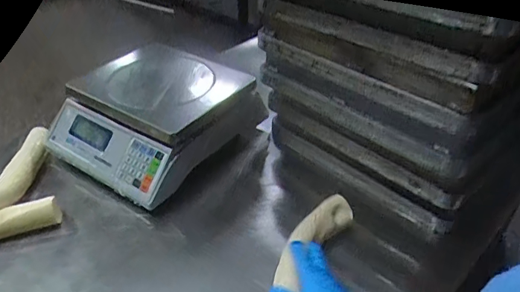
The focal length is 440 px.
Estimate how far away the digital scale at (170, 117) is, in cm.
82.0
